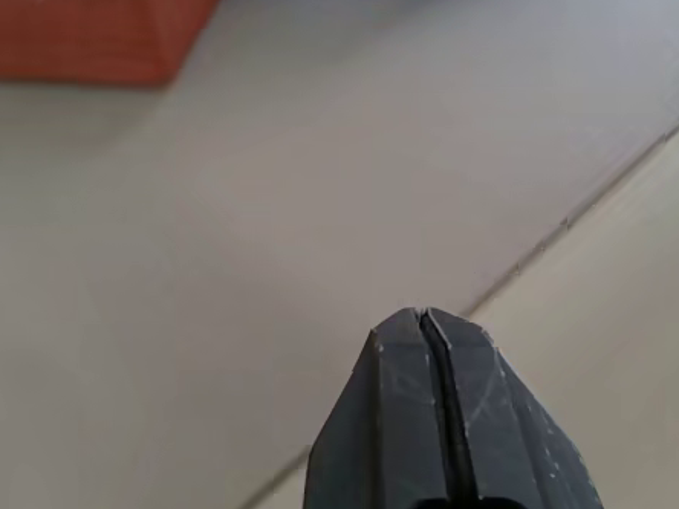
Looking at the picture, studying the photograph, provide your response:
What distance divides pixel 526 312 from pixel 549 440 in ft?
0.430

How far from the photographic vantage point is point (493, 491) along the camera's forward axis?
0.058 metres

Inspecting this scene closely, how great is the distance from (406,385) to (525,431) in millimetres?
15

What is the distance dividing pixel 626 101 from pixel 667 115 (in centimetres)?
1.8

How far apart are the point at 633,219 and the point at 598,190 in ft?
0.059

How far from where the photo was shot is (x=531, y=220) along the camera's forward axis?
21.8 cm

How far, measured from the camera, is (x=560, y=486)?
0.200 feet

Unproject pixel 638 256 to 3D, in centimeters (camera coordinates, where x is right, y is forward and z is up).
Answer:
(10.3, 20.3, 0.0)

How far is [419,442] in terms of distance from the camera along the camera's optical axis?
63 millimetres

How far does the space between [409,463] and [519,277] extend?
152 millimetres

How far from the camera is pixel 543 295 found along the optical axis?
0.196m

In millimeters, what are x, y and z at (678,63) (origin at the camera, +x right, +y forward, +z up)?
(156, 276, 89)

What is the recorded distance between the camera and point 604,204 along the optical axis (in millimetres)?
221

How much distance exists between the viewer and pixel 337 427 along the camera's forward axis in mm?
71

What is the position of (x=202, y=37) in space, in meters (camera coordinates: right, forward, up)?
(-0.068, 0.313, 0.108)

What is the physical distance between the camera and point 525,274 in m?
0.202

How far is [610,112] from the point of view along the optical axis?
25.6 centimetres

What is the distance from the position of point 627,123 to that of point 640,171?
31mm
